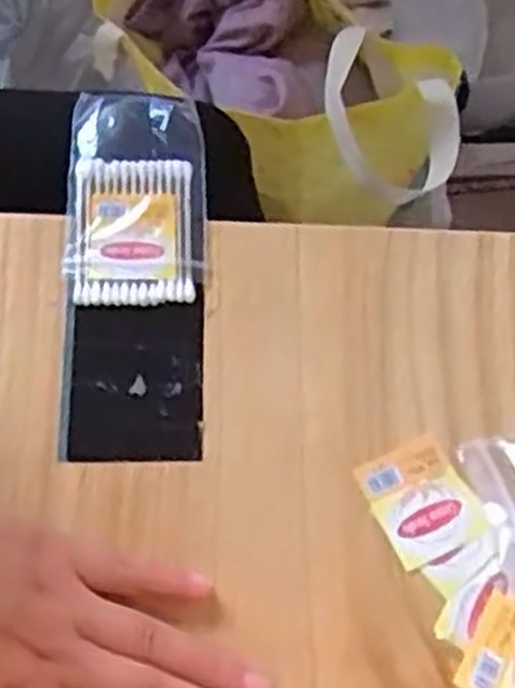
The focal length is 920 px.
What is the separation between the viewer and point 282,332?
413mm

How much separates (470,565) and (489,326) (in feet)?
0.34

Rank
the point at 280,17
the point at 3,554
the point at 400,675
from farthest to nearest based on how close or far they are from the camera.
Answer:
the point at 280,17
the point at 400,675
the point at 3,554

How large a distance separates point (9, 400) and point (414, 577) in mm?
178

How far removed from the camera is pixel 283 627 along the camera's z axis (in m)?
0.38

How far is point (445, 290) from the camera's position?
43.1cm

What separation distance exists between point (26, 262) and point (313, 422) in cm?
14.6

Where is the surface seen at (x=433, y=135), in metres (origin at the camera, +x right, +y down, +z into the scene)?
(0.137, -0.164, 0.723)

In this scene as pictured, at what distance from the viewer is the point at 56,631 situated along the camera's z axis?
0.34 m

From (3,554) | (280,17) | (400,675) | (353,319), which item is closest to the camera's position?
(3,554)

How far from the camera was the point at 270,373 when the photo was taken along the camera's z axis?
1.330ft

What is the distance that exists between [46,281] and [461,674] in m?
0.23

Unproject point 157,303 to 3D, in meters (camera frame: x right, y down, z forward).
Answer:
(-0.045, -0.019, 0.411)

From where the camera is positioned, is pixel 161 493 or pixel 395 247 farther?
pixel 395 247

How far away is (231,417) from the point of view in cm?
39.8

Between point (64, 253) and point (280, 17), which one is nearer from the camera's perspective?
point (64, 253)

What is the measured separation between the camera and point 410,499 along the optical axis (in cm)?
39.9

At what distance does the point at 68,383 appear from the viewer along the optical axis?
396 mm

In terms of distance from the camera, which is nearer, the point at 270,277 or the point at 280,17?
the point at 270,277

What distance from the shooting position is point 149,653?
13.80 inches

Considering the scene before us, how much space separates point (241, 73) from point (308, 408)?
49.1cm

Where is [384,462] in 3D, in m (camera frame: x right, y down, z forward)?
(0.051, 0.047, 0.401)

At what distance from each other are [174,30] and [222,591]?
66.2cm
